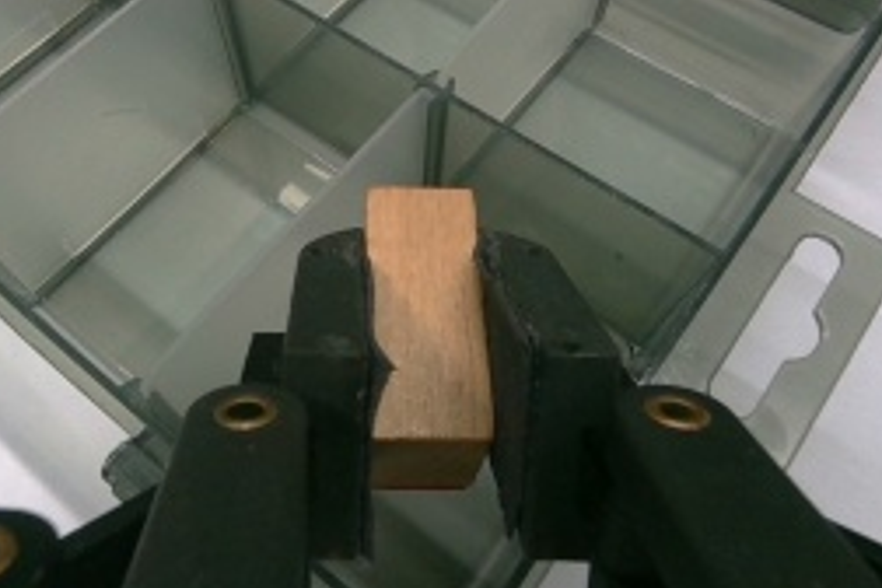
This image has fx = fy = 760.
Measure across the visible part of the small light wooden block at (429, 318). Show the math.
True span ≈ 3.5 cm
Opposite edges: (428, 189), (432, 487)
Span in pixels = √((432 - 428)² + (487 - 189)²) = 298 px
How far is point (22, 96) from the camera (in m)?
0.116
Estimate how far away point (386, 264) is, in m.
0.089
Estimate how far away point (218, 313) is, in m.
0.092
